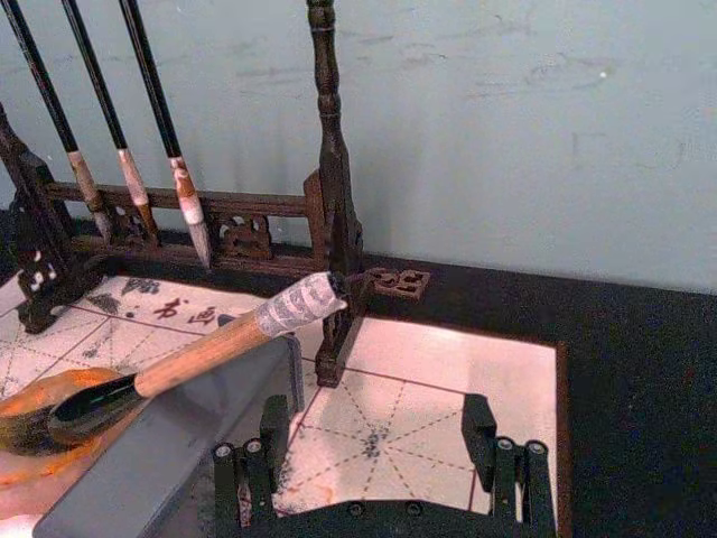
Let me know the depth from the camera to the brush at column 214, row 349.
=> around 17.4 centimetres
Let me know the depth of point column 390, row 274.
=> around 38.0 centimetres
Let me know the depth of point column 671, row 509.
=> around 20.8 centimetres
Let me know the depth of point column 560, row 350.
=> around 28.9 centimetres
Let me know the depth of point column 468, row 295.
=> around 35.0 centimetres
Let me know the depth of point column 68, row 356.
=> around 32.9 centimetres
